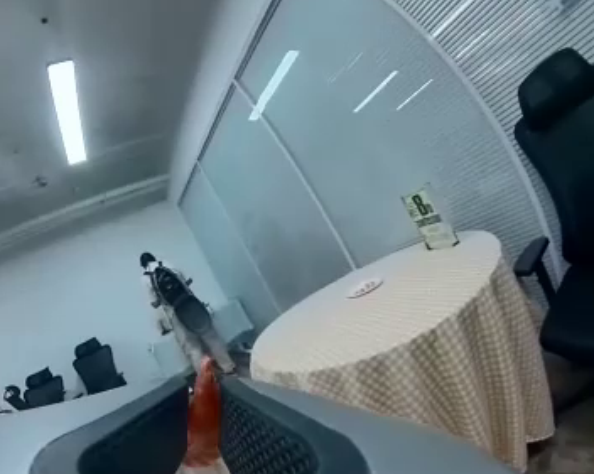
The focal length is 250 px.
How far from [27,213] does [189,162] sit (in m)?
2.49

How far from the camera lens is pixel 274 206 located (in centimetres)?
211.7

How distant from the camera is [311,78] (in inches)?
58.21

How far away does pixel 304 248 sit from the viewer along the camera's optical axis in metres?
2.06

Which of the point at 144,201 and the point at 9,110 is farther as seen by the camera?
the point at 144,201

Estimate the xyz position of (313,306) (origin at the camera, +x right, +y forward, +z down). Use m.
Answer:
(0.085, 1.243, 0.329)

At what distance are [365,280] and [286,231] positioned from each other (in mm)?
1049

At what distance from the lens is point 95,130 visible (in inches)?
96.60

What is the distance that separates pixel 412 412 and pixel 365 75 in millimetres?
1436

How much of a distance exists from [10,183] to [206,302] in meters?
2.83

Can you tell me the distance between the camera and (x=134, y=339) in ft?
8.45

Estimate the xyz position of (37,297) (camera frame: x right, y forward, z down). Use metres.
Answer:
(-3.153, 2.026, 0.760)

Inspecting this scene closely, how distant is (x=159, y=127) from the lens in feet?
9.48

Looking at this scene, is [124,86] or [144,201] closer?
[124,86]

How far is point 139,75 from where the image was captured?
228.7 cm

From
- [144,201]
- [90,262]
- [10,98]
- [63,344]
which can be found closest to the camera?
[10,98]

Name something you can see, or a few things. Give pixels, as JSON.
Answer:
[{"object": "shrimp", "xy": [203, 419]}]

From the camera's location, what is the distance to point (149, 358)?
2594 mm
